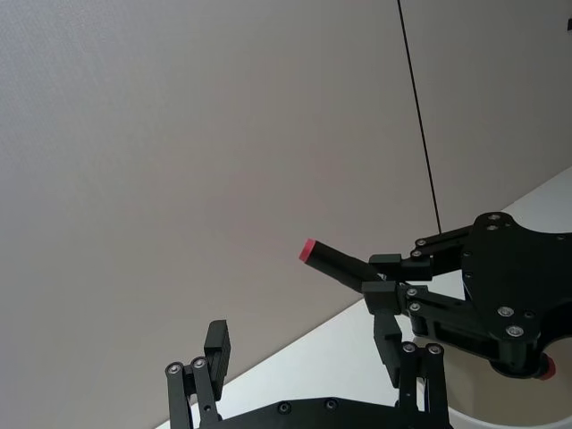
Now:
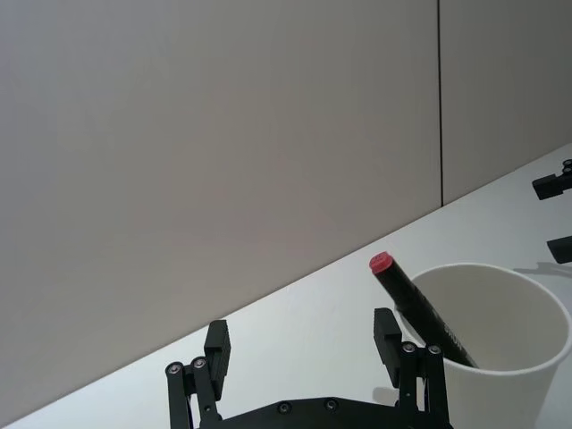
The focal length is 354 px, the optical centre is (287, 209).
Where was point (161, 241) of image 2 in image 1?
[165, 309]
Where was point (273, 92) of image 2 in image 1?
[263, 156]
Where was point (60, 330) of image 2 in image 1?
[66, 410]
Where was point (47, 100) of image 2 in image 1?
[54, 185]
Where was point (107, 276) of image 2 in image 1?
[113, 349]
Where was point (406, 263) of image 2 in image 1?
hidden
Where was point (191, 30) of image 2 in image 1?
[183, 110]
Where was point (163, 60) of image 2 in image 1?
[158, 138]
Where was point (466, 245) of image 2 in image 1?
hidden
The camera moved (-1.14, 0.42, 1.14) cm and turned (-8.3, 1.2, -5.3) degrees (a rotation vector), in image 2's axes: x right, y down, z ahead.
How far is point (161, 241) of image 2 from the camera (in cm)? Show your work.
In image 1: (165, 309)
Lens distortion: small
Corrected for the turn = (165, 309) rotated by (8.3, -1.2, 5.3) degrees = (154, 244)
Shift in x = 154 - 161 = -7 px, too small to triangulate
Estimated depth ~ 33.8 cm
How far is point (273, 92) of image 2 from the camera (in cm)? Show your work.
In image 1: (263, 156)
Lens distortion: small
Corrected for the turn = (263, 156) rotated by (8.3, -1.2, 5.3) degrees = (262, 100)
Shift in x = 262 - 273 = -11 px
Pixels from centre = 262 - 287 = -25 px
Depth = (focal length * move right - pixels from centre * move ahead) / shift = (354 * (-1.14) - (-25) * 1.14) / (-11) = (-403.56 - (-28.5)) / (-11) = -375.06 / (-11) = 34.1 cm
